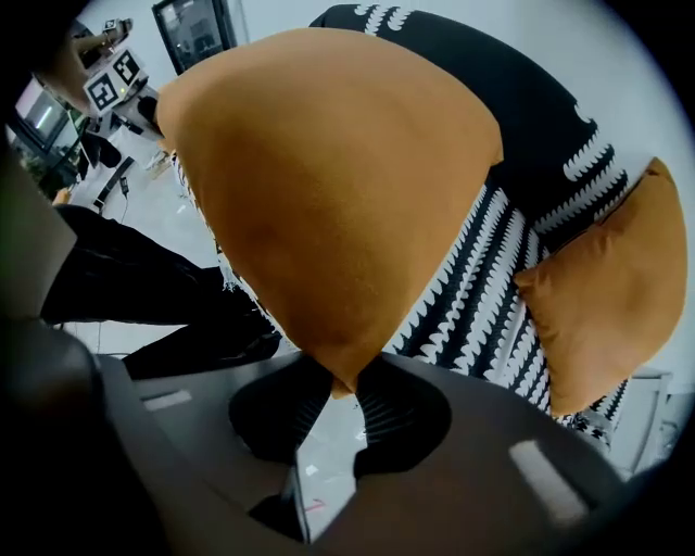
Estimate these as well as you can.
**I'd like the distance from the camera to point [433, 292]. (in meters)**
~0.202 m

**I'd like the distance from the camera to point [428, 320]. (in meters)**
~0.194 m

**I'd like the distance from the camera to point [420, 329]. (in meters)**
~0.192 m

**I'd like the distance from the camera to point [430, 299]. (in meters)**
~0.201 m

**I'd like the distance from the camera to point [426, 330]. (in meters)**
~0.191 m

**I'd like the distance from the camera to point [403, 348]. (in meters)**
~0.185 m

